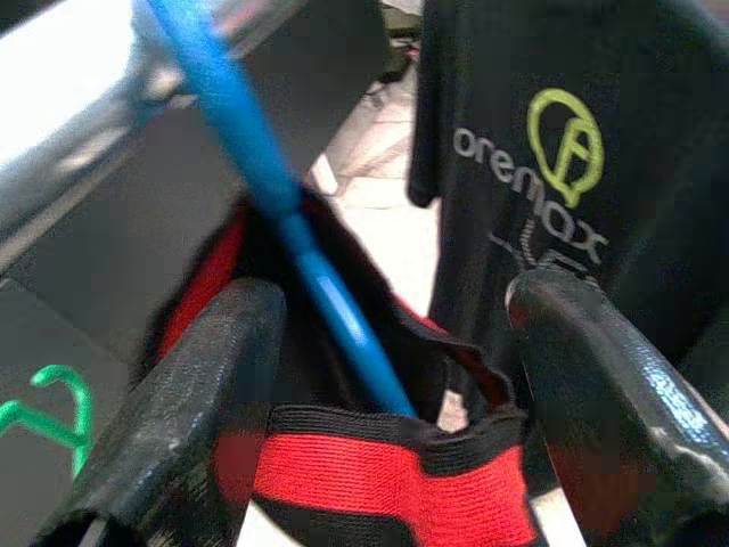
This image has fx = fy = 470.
### If you measured straight from the surface at (590,78) to the surface at (256,434) with a ruler, what would you get?
[A] 0.312 metres
[B] 0.156 metres
A

### Which of the surface at (256,434) or the surface at (456,172) is the shorter distance from the camera?
[A] the surface at (256,434)
[B] the surface at (456,172)
A

### From the camera, how far is the surface at (578,351)?
[A] 0.112 metres
[B] 0.075 metres
[C] 0.248 metres
[D] 0.166 metres
B

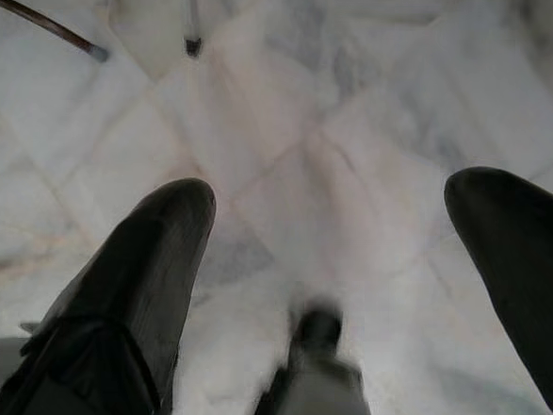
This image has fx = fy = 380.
### If you measured straight from the surface at (154,170) to the surface at (355,353) with a ruler, what would you get?
[A] 0.239 metres
[B] 0.951 metres
[C] 0.477 metres
C

### From the camera, how far is the surface at (170,162)?
[A] 0.692 metres
[B] 0.332 metres
A

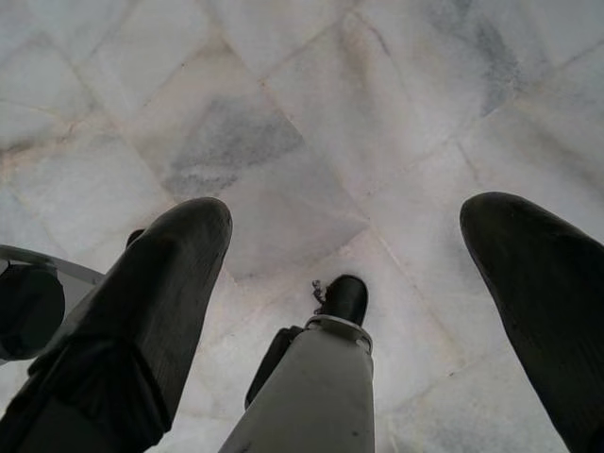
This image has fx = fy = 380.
### If you measured straight from the surface at (212,79) to the surface at (338,113) with a ruler, what would you get?
[A] 0.074 metres
[B] 0.227 metres
[C] 0.042 metres
[D] 0.130 metres
B

### From the camera, how far is the surface at (59,81)?
[A] 0.430 metres
[B] 0.693 metres
B

